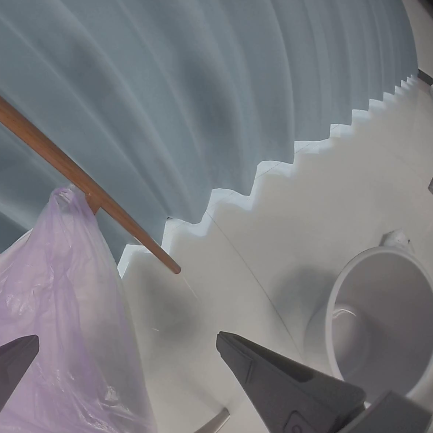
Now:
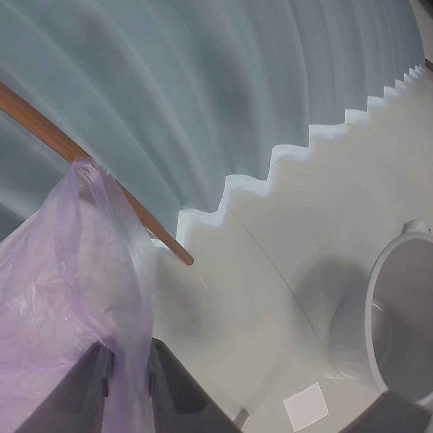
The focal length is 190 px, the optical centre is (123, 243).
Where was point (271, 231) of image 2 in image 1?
[252, 241]
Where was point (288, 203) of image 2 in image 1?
[270, 214]
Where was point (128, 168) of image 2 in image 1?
[120, 183]
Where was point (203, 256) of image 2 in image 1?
[189, 265]
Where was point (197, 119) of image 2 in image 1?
[184, 139]
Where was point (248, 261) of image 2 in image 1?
[230, 269]
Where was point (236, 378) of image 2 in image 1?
[218, 377]
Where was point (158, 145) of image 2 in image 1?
[147, 163]
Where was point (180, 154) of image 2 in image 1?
[166, 171]
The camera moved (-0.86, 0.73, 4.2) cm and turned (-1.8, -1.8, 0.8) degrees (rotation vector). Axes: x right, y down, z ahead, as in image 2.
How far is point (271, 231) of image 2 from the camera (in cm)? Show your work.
Match in image 1: (252, 241)
Lens distortion: too large to triangulate
Depth: about 44.6 cm
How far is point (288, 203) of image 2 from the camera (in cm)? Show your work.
Match in image 1: (270, 214)
Lens distortion: too large to triangulate
Depth: about 44.4 cm
